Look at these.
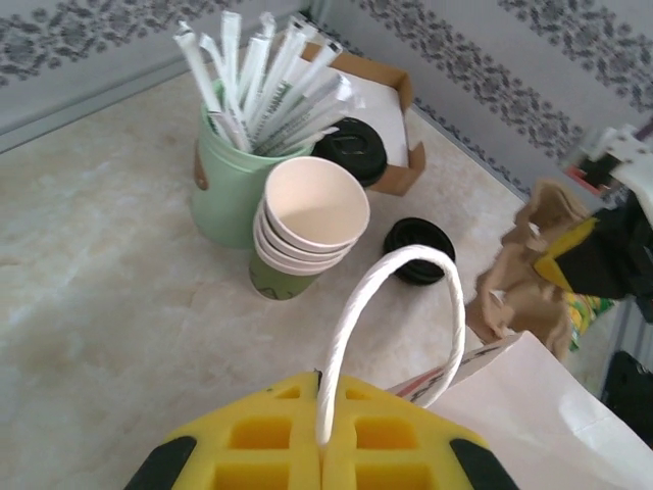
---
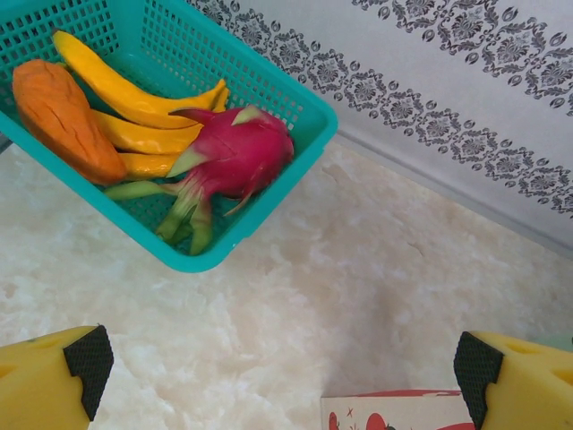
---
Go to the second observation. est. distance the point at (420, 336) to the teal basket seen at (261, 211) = 10.2 inches
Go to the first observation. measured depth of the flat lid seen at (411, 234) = 20.5 inches
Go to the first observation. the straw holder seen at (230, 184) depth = 14.1 inches
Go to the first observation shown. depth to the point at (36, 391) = 13.2 inches
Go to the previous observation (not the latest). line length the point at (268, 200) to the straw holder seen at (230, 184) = 2.7 inches
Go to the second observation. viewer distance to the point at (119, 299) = 13.9 inches
